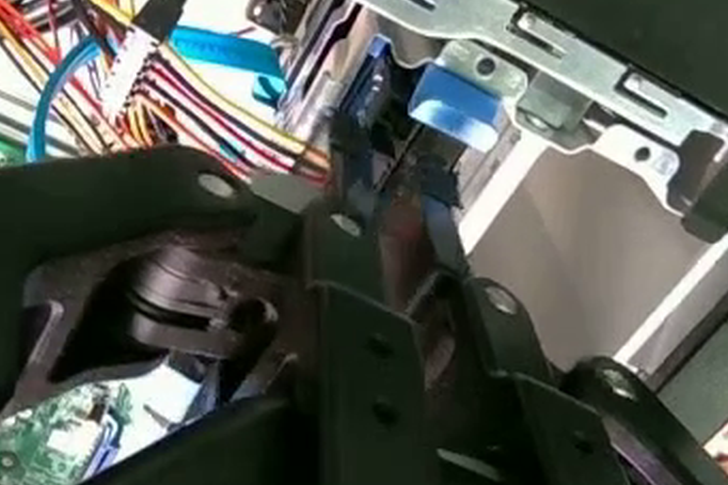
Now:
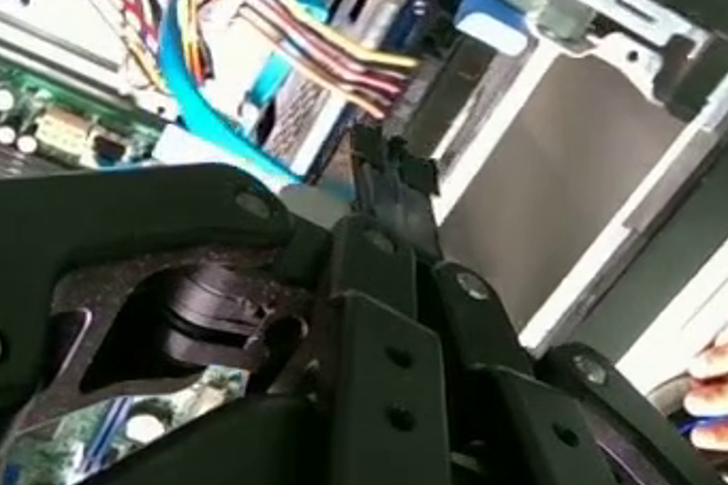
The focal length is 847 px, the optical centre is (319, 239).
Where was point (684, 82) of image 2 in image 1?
[708, 190]
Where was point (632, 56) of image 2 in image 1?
[642, 154]
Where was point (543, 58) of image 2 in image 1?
[525, 155]
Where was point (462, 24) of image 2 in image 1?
[417, 111]
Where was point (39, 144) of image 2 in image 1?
out of view
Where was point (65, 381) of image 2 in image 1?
on the gripper
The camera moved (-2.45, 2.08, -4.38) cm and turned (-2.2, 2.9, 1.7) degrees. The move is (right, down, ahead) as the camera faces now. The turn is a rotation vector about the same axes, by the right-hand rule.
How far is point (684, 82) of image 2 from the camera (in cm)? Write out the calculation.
In image 1: (708, 190)
Lens distortion: small
With the camera's turn undone = (708, 190) rotated by (2.2, -2.9, -1.7) degrees = (656, 148)
Shift in y = 148 - 82 = 66 px
Pixels from centre = 148 - 239 = -91 px
Depth = (focal length · move down - pixels from centre · move ahead) / shift = (847 · 2.08 - (-91) · (-4.38)) / 66 = (1761.76 - 398.58) / 66 = 1363.18 / 66 = 20.7 cm
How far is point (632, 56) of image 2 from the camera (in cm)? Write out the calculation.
In image 1: (642, 154)
Lens distortion: small
With the camera's turn undone = (642, 154) rotated by (2.2, -2.9, -1.7) degrees = (592, 114)
Shift in y = 114 - 56 = 58 px
Pixels from centre = 114 - 239 = -125 px
Depth = (focal length · move down - pixels from centre · move ahead) / shift = (847 · 2.08 - (-125) · (-4.38)) / 58 = (1761.76 - 547.5) / 58 = 1214.26 / 58 = 20.9 cm
